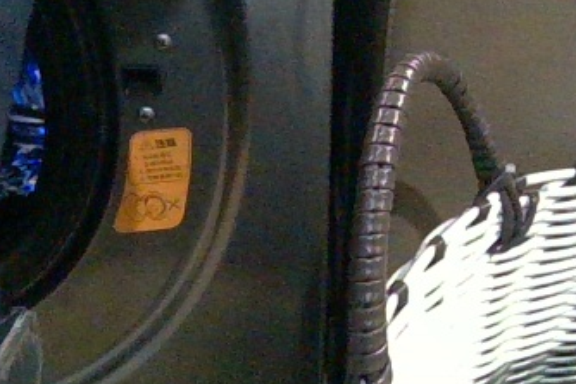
Hit the dark handle from its left side, as seen in the image: would it move toward the picture's middle? Format: JSON
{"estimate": "no"}

Does moving the dark handle to the image centre require decreasing its x-coordinate? Format: JSON
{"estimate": "yes"}

